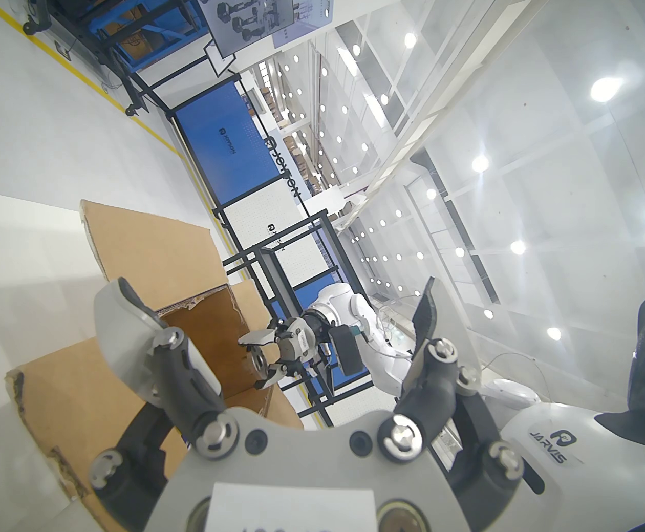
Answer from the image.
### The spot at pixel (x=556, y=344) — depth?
~4.60 metres.

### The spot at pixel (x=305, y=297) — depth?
~3.26 metres.

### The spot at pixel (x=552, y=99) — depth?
~3.47 metres.

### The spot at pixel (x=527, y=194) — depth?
~4.25 metres.

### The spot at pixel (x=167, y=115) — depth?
~3.11 metres.

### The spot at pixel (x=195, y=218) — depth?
~2.59 metres.

